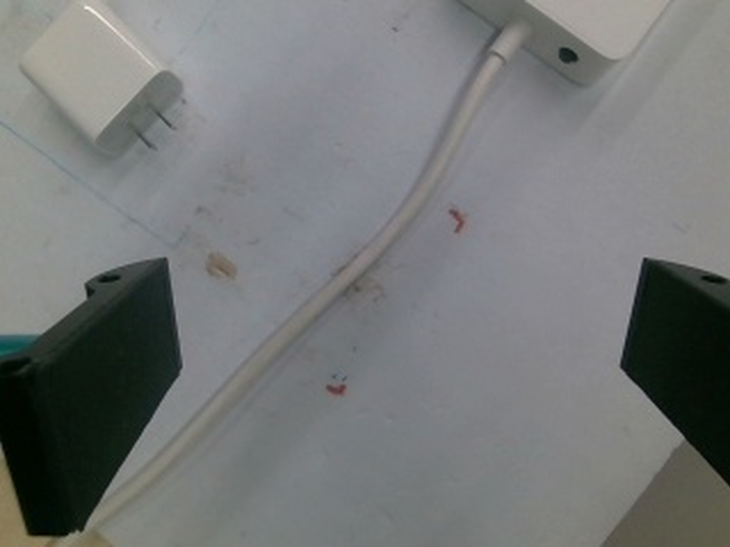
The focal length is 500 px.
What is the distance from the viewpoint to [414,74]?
0.230m

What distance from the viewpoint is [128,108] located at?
21.0 cm

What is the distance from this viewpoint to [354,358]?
0.233 meters

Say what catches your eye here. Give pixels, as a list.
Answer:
- cord [375, 254]

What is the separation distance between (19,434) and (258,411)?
179mm

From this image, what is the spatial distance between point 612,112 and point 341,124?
0.125 m

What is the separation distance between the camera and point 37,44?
8.15 inches

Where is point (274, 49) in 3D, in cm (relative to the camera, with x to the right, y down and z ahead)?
(-4.2, -10.6, 23.1)

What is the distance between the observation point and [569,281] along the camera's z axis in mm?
230

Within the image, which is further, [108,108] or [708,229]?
[708,229]

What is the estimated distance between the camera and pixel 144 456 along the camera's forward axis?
235 millimetres

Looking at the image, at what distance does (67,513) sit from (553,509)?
22.4cm

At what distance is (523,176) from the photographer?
0.229m

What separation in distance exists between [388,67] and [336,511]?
211 millimetres

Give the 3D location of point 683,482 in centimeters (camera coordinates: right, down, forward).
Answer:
(14.7, 9.6, 22.9)

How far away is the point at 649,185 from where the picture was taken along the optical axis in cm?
22.8

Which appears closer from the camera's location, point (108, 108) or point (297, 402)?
point (108, 108)
